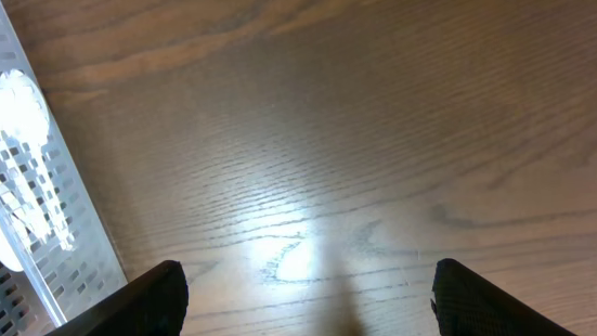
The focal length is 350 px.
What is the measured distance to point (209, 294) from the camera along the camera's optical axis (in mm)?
358

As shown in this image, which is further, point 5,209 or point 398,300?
point 398,300

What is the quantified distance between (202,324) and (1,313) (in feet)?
0.596

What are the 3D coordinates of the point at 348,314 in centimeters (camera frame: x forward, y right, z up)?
(35.9, 5.1, -14.9)

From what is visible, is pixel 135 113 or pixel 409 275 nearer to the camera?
pixel 135 113

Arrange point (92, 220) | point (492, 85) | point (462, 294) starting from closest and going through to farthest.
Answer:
point (462, 294) → point (492, 85) → point (92, 220)

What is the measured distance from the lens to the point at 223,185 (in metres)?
0.316

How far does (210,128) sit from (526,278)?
1.070 feet

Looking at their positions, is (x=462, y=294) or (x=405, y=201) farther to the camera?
(x=405, y=201)

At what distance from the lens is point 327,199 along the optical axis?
316 mm

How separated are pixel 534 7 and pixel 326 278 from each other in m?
0.286

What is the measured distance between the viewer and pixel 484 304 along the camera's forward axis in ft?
0.229

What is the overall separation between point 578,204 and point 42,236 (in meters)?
0.444

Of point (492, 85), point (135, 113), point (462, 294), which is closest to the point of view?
point (462, 294)

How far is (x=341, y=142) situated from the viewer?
29.7 centimetres

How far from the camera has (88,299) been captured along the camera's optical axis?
0.980 ft

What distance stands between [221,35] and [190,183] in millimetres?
131

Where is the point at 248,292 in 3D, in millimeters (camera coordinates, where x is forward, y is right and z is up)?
(355, -50, -124)

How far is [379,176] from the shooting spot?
305 mm

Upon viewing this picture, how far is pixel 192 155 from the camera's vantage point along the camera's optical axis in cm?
30.7

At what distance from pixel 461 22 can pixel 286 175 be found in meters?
0.184

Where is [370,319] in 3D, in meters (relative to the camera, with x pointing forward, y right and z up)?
(0.360, 0.073, -0.154)

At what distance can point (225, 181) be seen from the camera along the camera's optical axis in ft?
1.031
